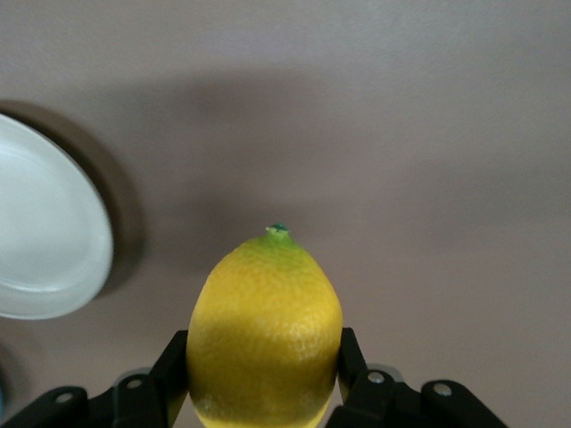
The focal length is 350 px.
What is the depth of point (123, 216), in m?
0.30
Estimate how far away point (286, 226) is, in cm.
30.6
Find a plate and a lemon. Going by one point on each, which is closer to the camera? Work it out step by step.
Plate: at (56, 235), depth ≈ 30.3 cm
Lemon: at (264, 329), depth ≈ 12.3 cm
Compare the depths: 12.3 < 30.3
Answer: lemon
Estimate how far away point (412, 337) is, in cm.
35.8
